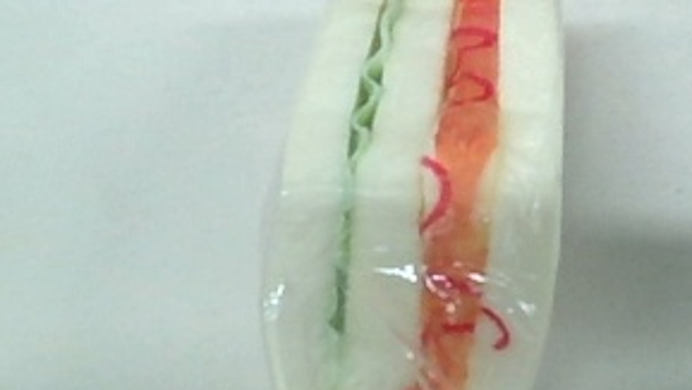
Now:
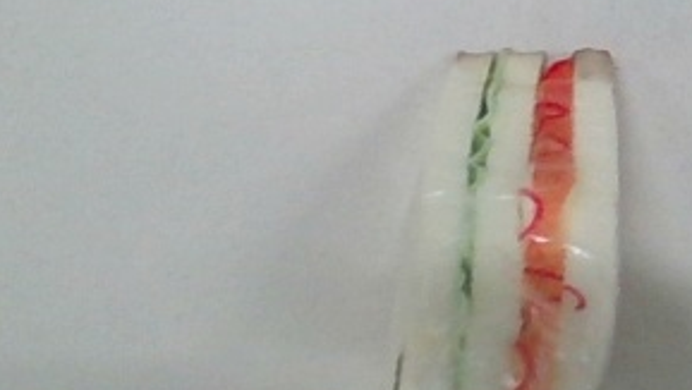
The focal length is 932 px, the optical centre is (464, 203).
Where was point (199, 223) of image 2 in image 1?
[194, 90]
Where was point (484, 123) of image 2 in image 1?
moved
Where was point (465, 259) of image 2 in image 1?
moved
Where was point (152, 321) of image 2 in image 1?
[154, 205]
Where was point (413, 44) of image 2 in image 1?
out of view
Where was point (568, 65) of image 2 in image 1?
moved
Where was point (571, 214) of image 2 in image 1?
moved
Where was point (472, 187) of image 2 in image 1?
moved
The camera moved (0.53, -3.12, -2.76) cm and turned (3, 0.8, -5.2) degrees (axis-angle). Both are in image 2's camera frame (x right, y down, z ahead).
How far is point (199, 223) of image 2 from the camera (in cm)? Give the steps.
Same point in image 1: (194, 90)
Lens distortion: small
With the camera's turn undone = (194, 90) rotated by (-3, -0.8, 5.2) degrees = (191, 114)
Disparity in y = 114 - 223 = -109 px
Pixels from centre = 114 - 203 = -89 px
Depth = (focal length * move down - pixels from centre * move ahead) / disparity = (932 * (-3.12) - (-89) * (-2.76)) / (-109) = (-2907.84 - 245.64) / (-109) = -3153.48 / (-109) = 28.9 cm
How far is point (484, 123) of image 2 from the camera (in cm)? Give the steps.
Same point in image 1: it moved, so can't triangulate
Depth: about 23.5 cm
